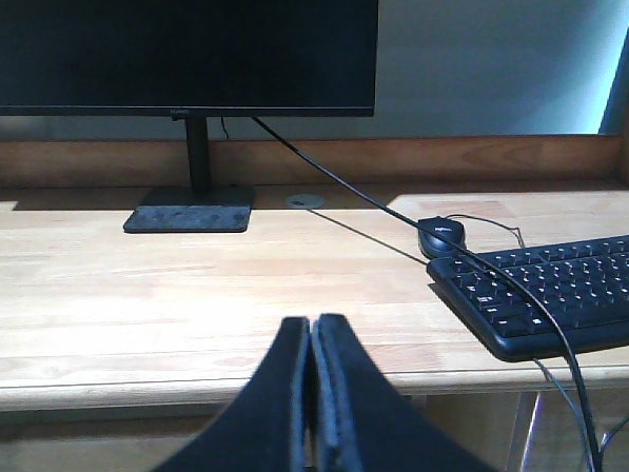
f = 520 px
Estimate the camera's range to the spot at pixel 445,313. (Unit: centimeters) 55.6 cm.
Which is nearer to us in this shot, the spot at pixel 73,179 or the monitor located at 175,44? The monitor located at 175,44.
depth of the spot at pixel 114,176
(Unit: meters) 0.903 m.
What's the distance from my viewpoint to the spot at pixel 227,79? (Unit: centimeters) 70.4 cm.
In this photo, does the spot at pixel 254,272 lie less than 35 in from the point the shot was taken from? Yep.
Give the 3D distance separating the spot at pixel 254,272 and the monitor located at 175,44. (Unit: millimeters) 320 mm.
